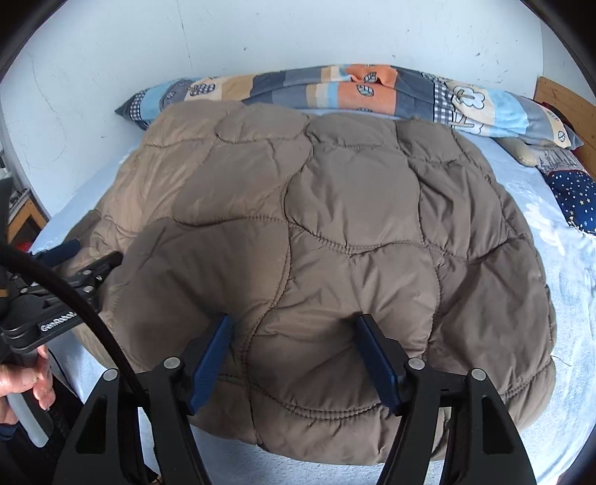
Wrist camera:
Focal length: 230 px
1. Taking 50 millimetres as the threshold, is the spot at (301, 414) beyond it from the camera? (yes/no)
yes
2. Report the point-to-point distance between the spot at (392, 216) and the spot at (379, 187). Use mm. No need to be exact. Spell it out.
twenty-four millimetres
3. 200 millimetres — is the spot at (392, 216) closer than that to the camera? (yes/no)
yes
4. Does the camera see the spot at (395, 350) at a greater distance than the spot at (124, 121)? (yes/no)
no
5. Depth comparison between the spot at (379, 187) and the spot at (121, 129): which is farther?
the spot at (121, 129)
